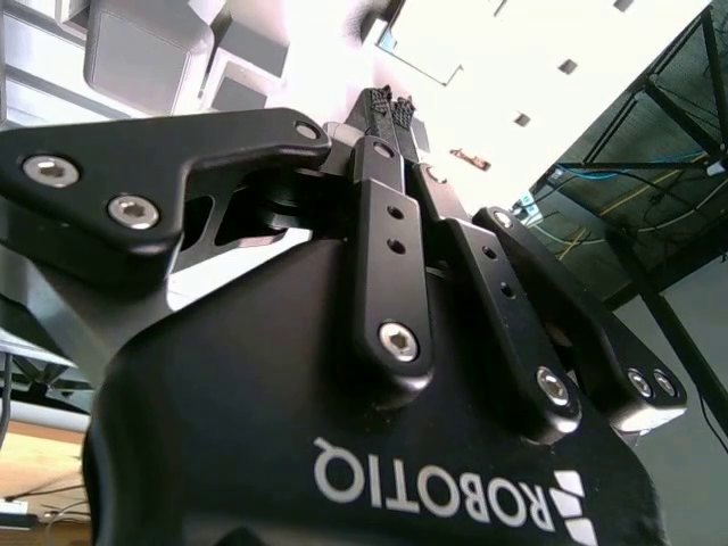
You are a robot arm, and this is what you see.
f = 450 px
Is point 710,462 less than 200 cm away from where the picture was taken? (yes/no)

yes

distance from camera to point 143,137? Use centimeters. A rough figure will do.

8 cm

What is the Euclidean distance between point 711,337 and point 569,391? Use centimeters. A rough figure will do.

135 cm

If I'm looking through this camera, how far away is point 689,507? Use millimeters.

1172 mm

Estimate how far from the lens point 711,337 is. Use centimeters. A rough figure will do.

113 cm

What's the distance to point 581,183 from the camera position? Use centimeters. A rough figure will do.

137 cm

